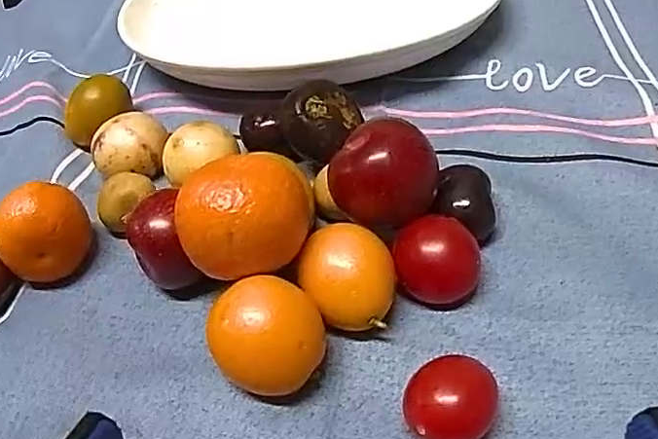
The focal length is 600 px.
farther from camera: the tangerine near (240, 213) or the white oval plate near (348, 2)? the white oval plate
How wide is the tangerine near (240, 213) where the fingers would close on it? around 4.7 cm
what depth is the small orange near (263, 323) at around 18.1 cm
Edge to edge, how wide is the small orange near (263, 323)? around 3.8 cm
